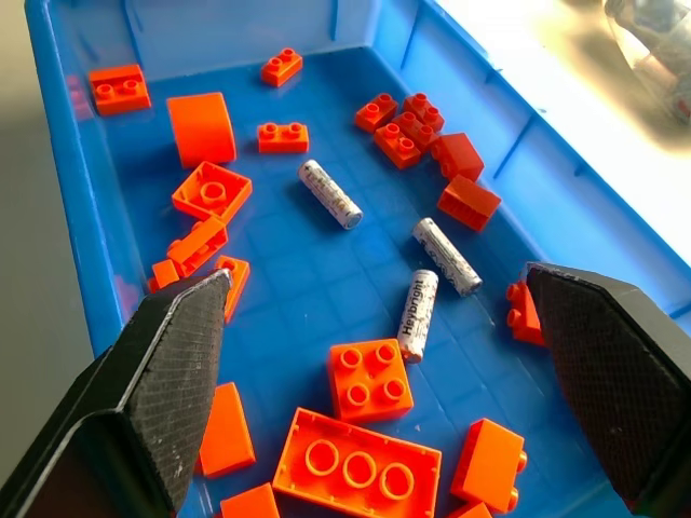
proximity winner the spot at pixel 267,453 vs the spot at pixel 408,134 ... The spot at pixel 267,453
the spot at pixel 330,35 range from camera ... 30.4 cm
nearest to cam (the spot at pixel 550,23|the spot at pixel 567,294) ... The spot at pixel 567,294
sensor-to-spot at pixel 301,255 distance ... 21.3 cm
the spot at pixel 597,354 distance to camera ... 7.3 cm
